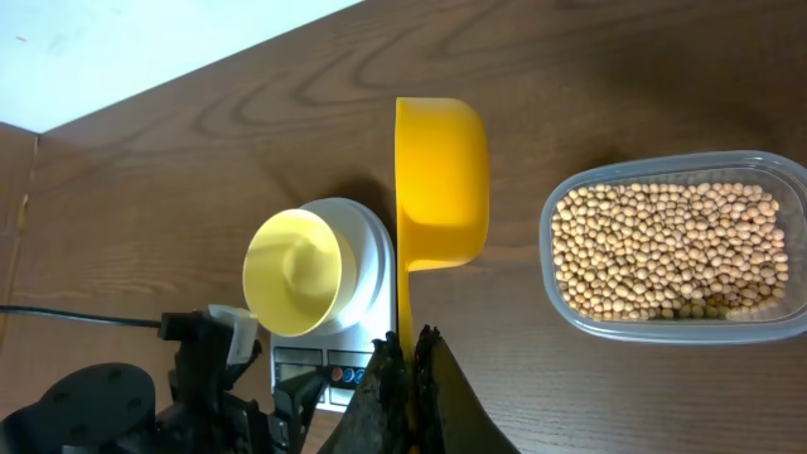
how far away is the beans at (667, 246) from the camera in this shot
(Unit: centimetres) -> 28.3 cm
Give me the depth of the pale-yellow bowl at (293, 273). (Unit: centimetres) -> 43.0 cm
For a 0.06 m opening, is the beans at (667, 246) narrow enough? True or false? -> false
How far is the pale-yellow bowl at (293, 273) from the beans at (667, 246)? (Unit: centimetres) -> 33.5 cm
